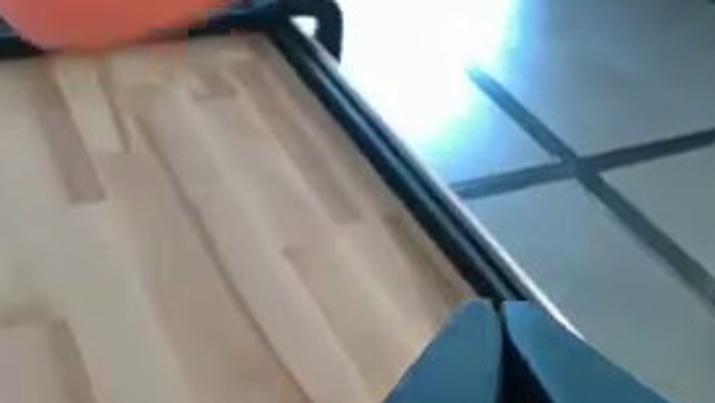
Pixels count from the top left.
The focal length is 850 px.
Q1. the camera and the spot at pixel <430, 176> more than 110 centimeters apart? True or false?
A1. false

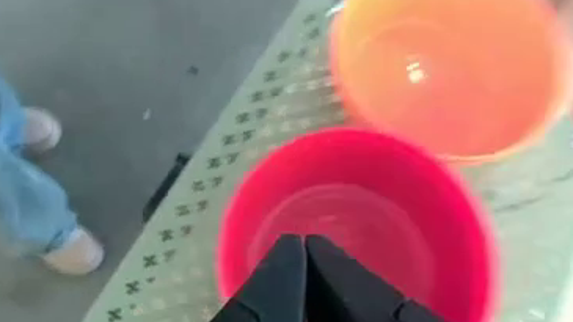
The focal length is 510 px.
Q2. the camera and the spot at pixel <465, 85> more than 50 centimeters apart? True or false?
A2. false

